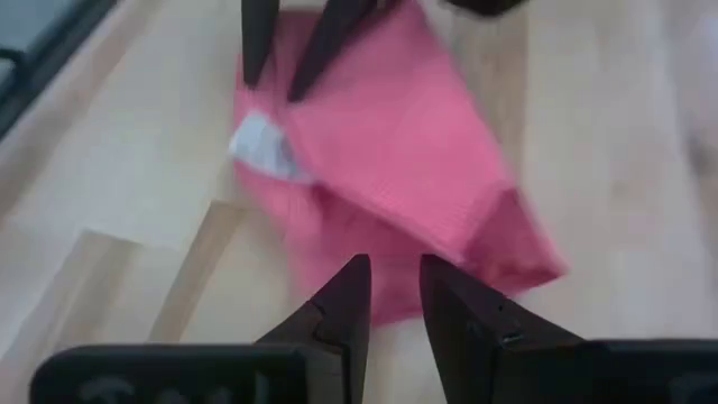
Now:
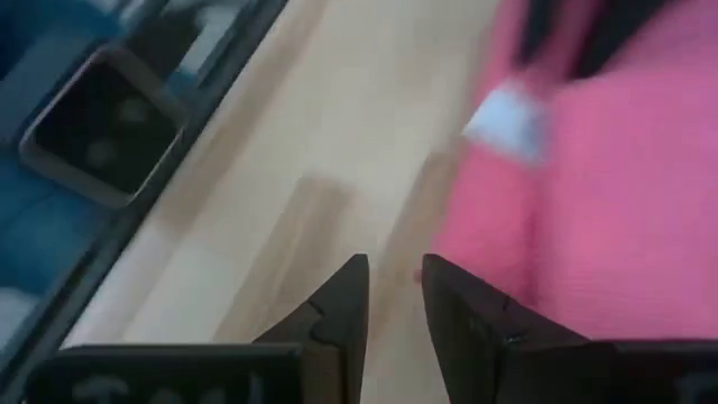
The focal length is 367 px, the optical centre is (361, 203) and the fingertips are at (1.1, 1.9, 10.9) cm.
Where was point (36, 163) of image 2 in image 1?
out of view
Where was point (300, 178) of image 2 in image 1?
[78, 236]
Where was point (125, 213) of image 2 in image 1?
out of view
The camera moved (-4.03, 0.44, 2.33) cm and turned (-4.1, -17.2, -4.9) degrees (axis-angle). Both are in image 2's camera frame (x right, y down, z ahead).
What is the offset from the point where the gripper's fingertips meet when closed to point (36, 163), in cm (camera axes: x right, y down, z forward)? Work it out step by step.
Match in image 1: out of view, so can't triangulate
Depth by eye ≈ 10.6 cm
Right of the camera = (x - centre x) · depth / focal length = (36 - 361) · 10.6 / 367 = -9.4 cm
Down from the camera = (y - centre y) · depth / focal length = (163 - 203) · 10.6 / 367 = -1.2 cm
Offset = (right, down, depth) - fingertips = (-9.4, -1.2, 10.6) - (1.1, 1.9, 10.9) = (-10.5, -3.1, -0.3) cm
Between the fingers? no
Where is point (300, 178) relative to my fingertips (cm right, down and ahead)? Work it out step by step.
Match in image 1: (78, 236)
Lens distortion: small
Without the rotation = (78, 236) rotated by (4.1, 17.2, 4.9) degrees = (224, 190)
Parallax in x = 224 - 300 = -76 px
Pixels from centre = 224 - 361 = -137 px
Depth = (focal length · move right - pixels from centre · move ahead) / parallax = (367 · (-4.03) - (-137) · 2.33) / (-76) = (-1479.01 - (-319.21)) / (-76) = -1159.8 / (-76) = 15.3 cm
Right of the camera = (x - centre x) · depth / focal length = (300 - 361) · 15.3 / 367 = -2.5 cm
Down from the camera = (y - centre y) · depth / focal length = (178 - 203) · 15.3 / 367 = -1.0 cm
Offset = (right, down, depth) - fingertips = (-2.5, -1.0, 15.3) - (1.1, 1.9, 10.9) = (-3.6, -2.9, 4.4) cm
Between the fingers? no
